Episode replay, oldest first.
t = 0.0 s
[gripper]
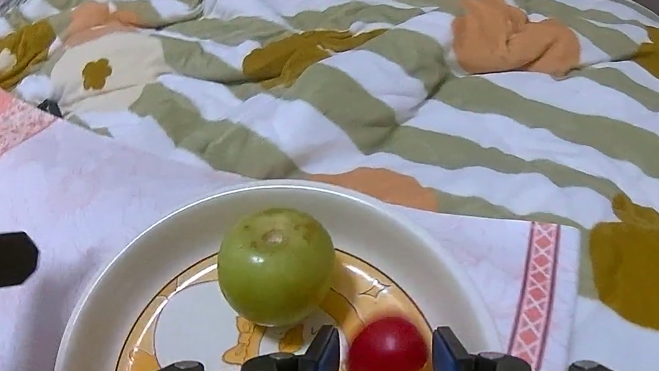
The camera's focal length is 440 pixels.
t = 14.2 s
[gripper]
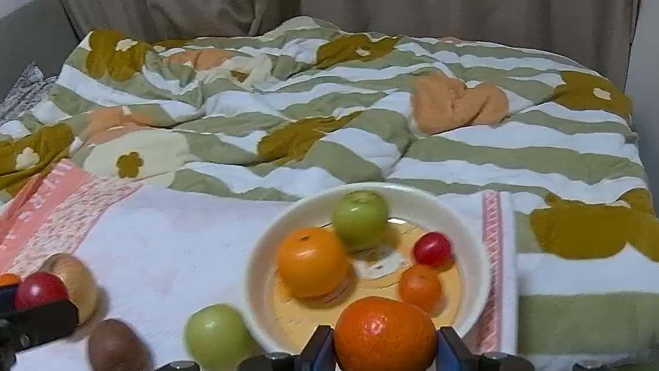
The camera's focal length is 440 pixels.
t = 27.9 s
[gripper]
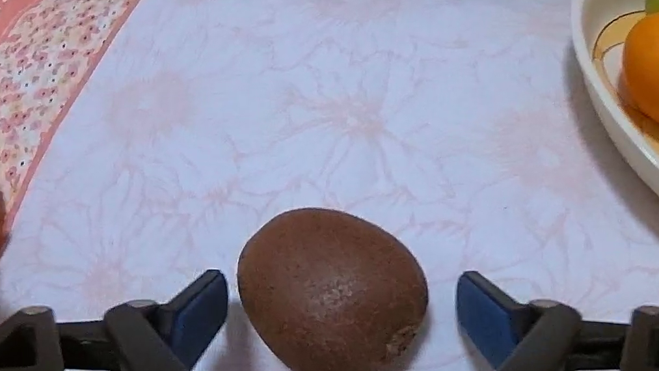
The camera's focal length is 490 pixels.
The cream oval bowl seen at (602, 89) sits 17.7 centimetres from the camera.
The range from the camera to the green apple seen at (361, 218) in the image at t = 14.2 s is 36.3 centimetres.
